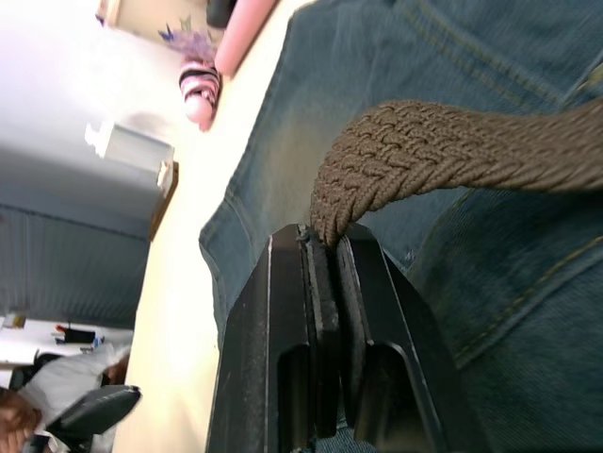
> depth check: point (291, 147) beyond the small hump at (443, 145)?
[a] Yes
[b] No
a
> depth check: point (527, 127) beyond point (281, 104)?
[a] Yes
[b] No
b
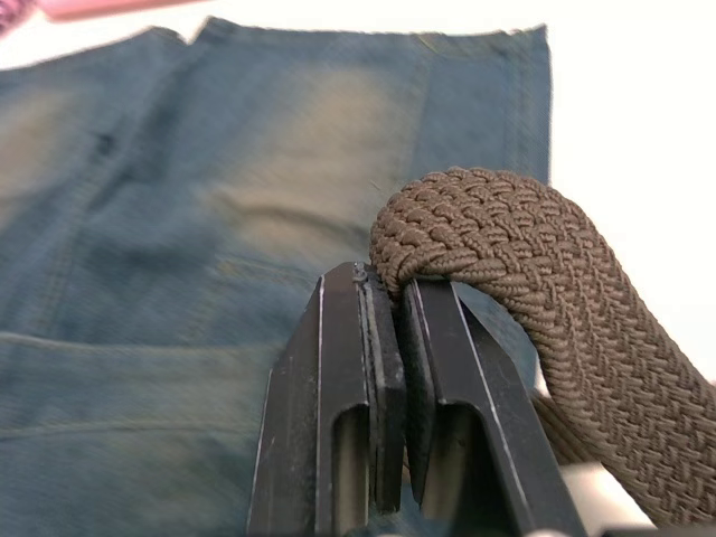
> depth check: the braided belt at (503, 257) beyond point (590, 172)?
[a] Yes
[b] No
b
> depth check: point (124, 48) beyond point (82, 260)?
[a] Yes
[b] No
a
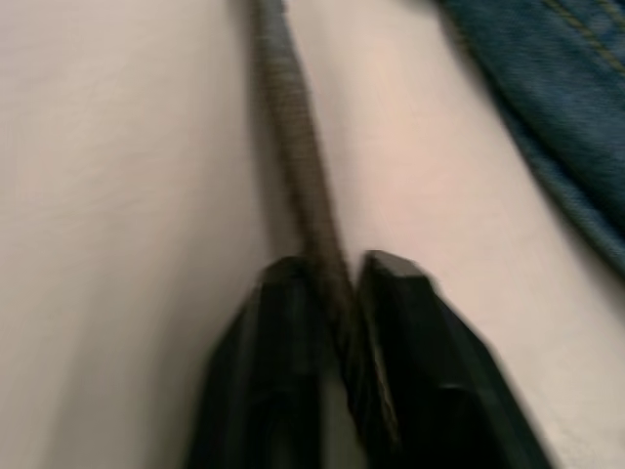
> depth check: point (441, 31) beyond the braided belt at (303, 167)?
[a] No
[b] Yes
b
